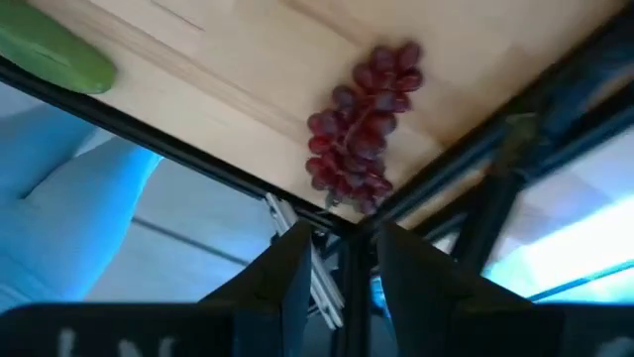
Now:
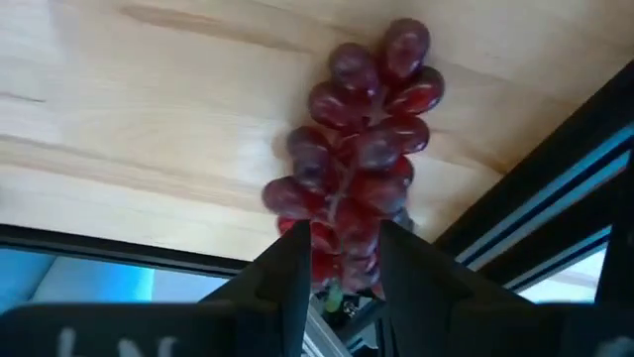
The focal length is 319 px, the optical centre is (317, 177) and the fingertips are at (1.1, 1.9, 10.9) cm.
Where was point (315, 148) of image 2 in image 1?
[350, 96]
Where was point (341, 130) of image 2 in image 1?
[367, 90]
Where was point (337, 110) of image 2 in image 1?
[369, 79]
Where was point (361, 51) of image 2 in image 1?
[387, 49]
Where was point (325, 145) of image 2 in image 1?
[356, 96]
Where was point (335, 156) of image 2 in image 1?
[359, 103]
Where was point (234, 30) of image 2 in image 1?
[329, 23]
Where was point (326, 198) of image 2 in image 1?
[348, 125]
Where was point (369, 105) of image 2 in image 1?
[385, 81]
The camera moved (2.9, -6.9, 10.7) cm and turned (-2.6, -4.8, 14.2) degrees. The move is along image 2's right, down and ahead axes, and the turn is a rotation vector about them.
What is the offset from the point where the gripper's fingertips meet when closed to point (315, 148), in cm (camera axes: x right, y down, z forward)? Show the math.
Same point in image 1: (350, 96)
Lens distortion: small
Without the rotation = (350, 96) rotated by (2.6, 4.8, -14.2) degrees = (354, 71)
Parallax in y = 71 - 148 = -77 px
Pixels from centre = 71 - 177 = -106 px
Depth = (focal length * move down - pixels from centre * move ahead) / parallax = (319 * (-6.9) - (-106) * 10.7) / (-77) = (-2201.1 - (-1134.2)) / (-77) = -1066.9 / (-77) = 13.9 cm
Right of the camera = (x - centre x) * depth / focal length = (315 - 317) * 13.9 / 319 = -0.1 cm
Down from the camera = (y - centre y) * depth / focal length = (148 - 177) * 13.9 / 319 = -1.3 cm
Offset = (right, down, depth) - fingertips = (-0.1, -1.3, 13.9) - (1.1, 1.9, 10.9) = (-1.2, -3.2, 3.0) cm
Between the fingers? no
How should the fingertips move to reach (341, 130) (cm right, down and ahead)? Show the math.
Same point in image 1: (367, 90)
Lens distortion: small
Without the rotation = (367, 90) rotated by (2.6, 4.8, -14.2) degrees = (370, 60)
Parallax in y = 60 - 130 = -70 px
Pixels from centre = 60 - 177 = -117 px
Depth = (focal length * move down - pixels from centre * move ahead) / parallax = (319 * (-6.9) - (-117) * 10.7) / (-70) = (-2201.1 - (-1251.9)) / (-70) = -949.2 / (-70) = 13.6 cm
Right of the camera = (x - centre x) * depth / focal length = (341 - 317) * 13.6 / 319 = 1.0 cm
Down from the camera = (y - centre y) * depth / focal length = (130 - 177) * 13.6 / 319 = -2.0 cm
Offset = (right, down, depth) - fingertips = (1.0, -2.0, 13.6) - (1.1, 1.9, 10.9) = (-0.1, -3.9, 2.7) cm
Between the fingers? no
